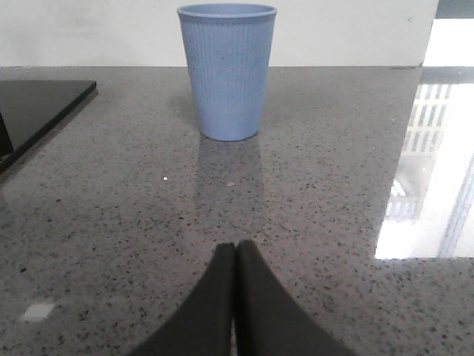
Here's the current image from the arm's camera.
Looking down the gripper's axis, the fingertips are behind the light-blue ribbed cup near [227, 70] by 19.6 centimetres.
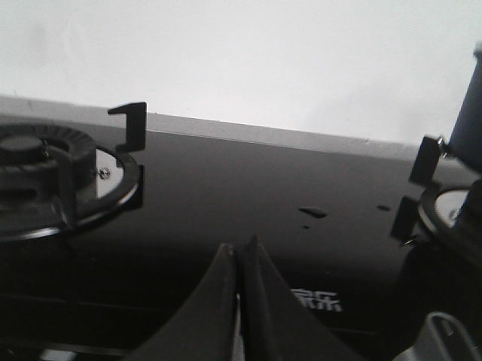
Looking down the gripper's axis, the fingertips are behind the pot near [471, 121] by 18.2 centimetres.
